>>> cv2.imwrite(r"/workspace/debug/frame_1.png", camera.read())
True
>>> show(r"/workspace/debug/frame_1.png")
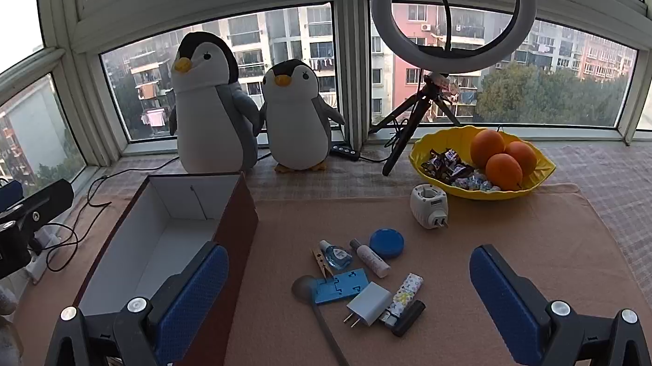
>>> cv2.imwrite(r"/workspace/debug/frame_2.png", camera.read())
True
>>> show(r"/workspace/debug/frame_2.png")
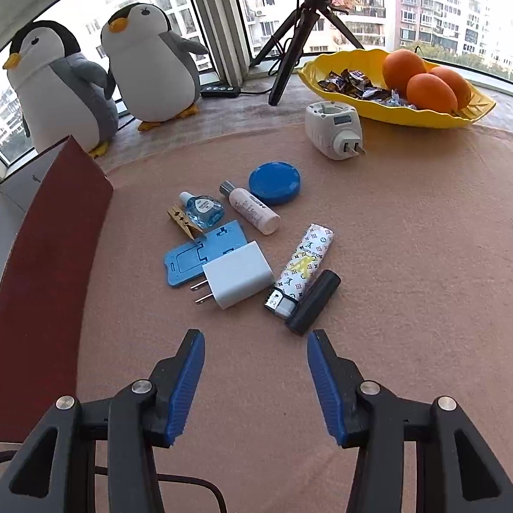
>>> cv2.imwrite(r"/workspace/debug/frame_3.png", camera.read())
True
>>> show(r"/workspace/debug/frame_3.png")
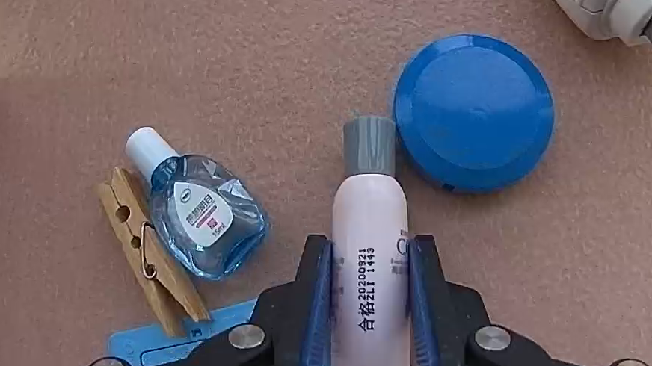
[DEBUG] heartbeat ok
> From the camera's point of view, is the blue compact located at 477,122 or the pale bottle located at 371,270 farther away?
the blue compact
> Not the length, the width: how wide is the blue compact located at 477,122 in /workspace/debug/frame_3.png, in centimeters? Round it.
5 centimeters
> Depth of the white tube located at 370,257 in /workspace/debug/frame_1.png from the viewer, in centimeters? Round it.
38 centimeters
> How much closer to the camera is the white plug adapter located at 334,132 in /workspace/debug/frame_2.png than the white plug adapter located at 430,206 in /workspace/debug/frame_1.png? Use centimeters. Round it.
18 centimeters
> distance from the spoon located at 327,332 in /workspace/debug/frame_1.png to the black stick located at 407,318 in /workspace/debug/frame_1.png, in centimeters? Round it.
10 centimeters
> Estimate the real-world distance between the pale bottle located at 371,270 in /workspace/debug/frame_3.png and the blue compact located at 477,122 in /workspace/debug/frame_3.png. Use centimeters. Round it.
5 centimeters
